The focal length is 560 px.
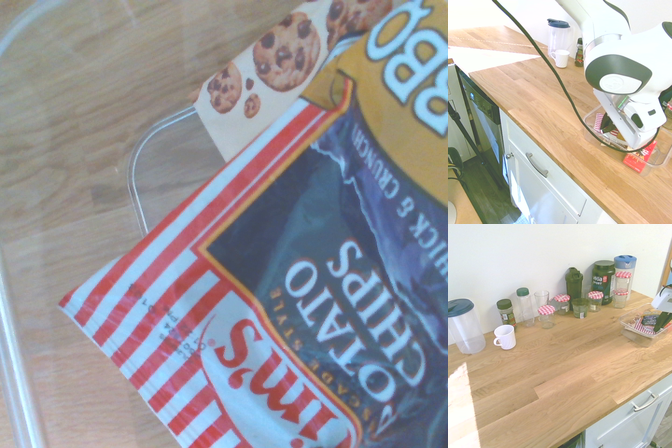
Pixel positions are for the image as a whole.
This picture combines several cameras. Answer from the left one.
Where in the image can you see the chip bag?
(302, 308)

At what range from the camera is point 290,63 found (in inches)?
7.83

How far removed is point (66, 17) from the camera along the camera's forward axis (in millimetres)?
260

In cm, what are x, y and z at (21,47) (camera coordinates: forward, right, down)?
(26.6, -9.6, -8.3)

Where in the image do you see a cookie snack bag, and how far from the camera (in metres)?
(265,65), 0.204 metres

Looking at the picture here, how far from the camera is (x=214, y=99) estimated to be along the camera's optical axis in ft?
0.72

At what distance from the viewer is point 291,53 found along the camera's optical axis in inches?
7.81

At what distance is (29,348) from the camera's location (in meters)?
0.24

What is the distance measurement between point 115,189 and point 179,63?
61 mm

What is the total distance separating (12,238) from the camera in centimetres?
25.3

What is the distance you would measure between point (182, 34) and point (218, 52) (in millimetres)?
19

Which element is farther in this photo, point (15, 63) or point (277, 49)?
point (15, 63)

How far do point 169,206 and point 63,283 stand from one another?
0.06 m

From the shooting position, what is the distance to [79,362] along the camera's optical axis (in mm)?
234

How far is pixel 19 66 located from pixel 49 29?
0.02 meters

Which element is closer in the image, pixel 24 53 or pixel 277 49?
pixel 277 49

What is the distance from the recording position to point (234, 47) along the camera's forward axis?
0.23 metres

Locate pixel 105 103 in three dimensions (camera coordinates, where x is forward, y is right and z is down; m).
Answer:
(0.249, -0.052, -0.053)
